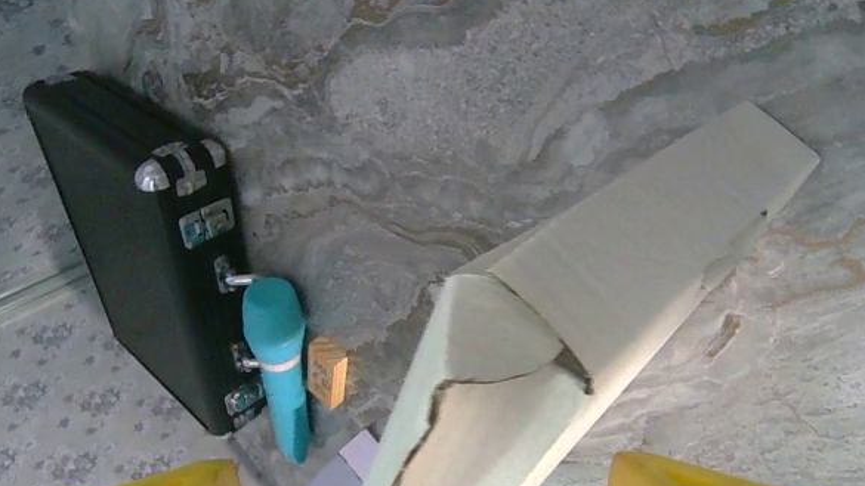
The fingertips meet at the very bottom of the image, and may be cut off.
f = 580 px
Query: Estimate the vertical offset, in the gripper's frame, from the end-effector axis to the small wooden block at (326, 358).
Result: Down 17.4 centimeters.
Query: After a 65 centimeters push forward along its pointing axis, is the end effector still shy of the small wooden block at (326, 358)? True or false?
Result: False.
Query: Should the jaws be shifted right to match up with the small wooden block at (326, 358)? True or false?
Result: False.
